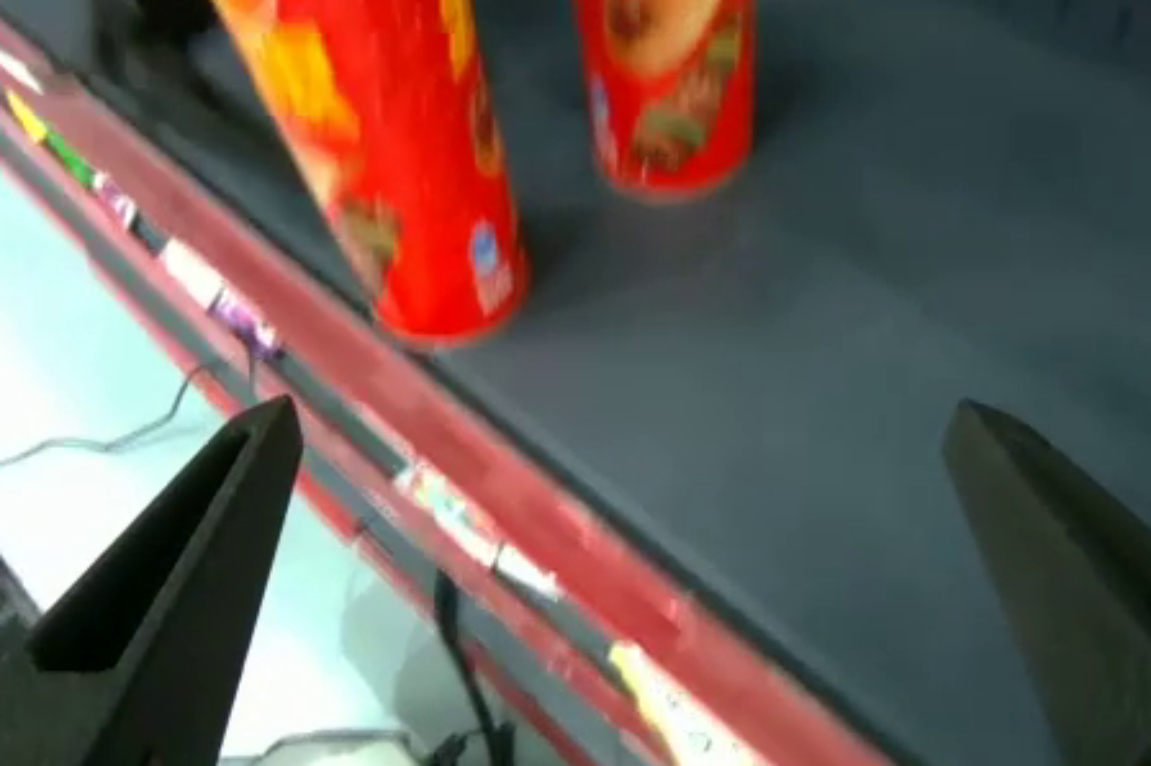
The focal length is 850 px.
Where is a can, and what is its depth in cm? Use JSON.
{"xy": [669, 42], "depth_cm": 27.6}
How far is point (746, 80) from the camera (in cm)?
30.7
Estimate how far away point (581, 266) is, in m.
0.330
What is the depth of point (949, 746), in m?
0.231
